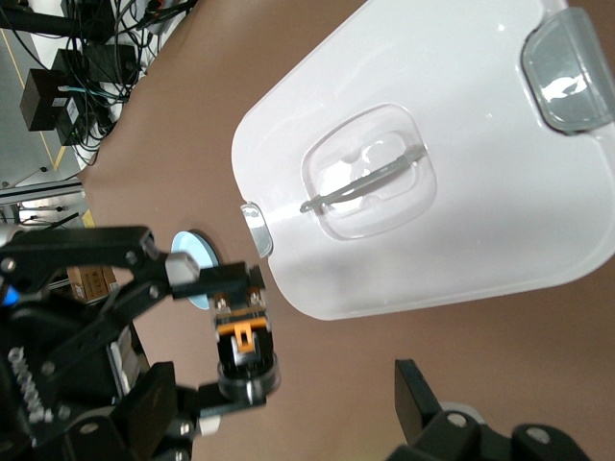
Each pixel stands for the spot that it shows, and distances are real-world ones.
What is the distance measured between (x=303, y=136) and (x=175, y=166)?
21.76 inches

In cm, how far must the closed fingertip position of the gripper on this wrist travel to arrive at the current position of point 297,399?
62.8

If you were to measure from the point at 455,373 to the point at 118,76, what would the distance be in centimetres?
92.3

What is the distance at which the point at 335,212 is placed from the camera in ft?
1.14

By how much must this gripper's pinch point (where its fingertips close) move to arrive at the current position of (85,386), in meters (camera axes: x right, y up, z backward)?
(-0.130, -0.037, -0.067)

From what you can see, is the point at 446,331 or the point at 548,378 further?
the point at 446,331

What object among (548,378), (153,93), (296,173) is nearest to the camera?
(296,173)

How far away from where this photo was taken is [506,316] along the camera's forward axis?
0.42m

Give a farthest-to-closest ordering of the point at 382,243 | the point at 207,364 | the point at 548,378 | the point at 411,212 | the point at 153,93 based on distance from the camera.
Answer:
1. the point at 207,364
2. the point at 153,93
3. the point at 548,378
4. the point at 382,243
5. the point at 411,212

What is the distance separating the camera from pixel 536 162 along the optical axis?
0.23m

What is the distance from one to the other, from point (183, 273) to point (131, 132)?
80.1 cm

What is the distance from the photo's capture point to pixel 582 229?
221 millimetres

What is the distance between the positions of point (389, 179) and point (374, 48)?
0.10 metres

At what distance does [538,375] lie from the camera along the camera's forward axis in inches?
16.10

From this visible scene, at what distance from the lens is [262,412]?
83.4cm

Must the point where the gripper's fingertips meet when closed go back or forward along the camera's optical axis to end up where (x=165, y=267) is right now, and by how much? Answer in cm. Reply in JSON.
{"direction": "forward", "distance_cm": 8.8}

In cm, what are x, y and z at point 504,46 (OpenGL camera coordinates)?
(11.9, 11.3, -22.4)

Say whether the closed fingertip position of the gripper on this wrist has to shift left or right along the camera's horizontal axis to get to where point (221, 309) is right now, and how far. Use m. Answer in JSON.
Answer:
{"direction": "left", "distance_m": 0.053}

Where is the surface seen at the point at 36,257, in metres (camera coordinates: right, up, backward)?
(-0.165, -0.016, -0.223)

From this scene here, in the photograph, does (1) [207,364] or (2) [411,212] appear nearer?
(2) [411,212]

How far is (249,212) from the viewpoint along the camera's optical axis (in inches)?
16.80

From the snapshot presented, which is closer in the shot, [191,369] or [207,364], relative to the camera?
[207,364]

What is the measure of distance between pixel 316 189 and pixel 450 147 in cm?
13.2

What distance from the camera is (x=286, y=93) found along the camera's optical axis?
34.6 cm

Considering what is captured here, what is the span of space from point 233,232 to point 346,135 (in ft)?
1.51

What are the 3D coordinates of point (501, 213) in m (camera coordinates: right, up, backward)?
(0.129, 0.012, -0.250)

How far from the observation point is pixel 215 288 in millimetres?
260
